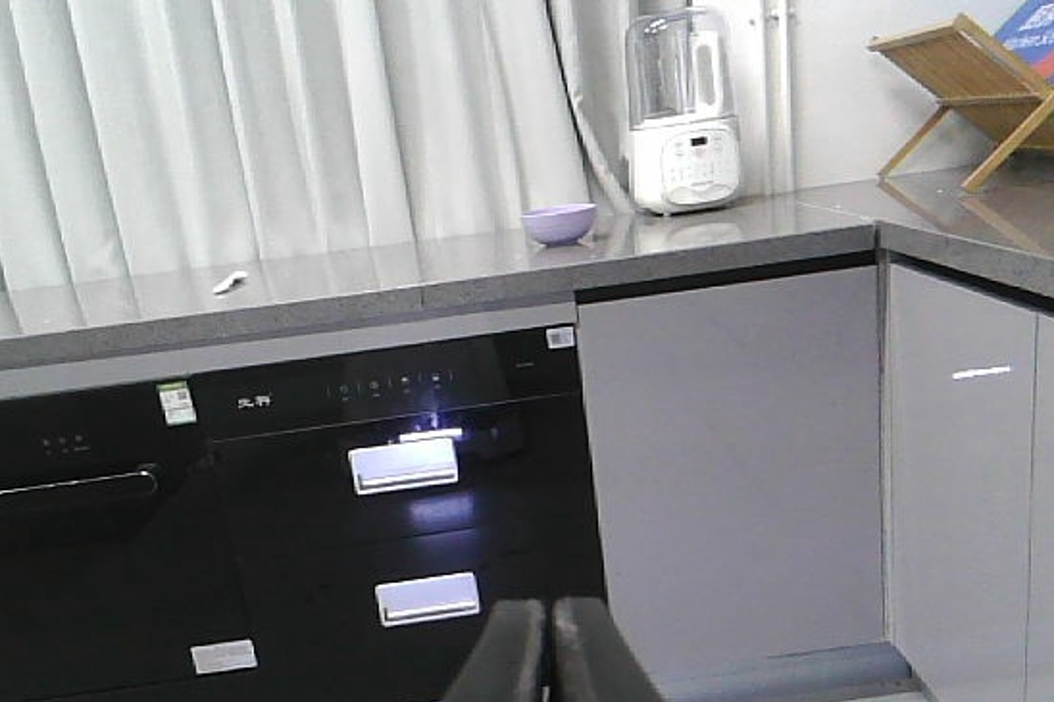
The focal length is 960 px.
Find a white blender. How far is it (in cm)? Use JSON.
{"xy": [685, 116], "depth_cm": 181.8}
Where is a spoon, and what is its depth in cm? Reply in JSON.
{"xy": [231, 283], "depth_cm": 167.0}
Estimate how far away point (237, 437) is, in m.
1.49
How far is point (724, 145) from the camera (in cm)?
180.2
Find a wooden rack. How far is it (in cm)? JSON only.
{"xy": [1004, 99], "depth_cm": 162.3}
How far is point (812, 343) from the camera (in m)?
1.49
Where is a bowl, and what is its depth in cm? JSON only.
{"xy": [556, 225], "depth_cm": 160.3}
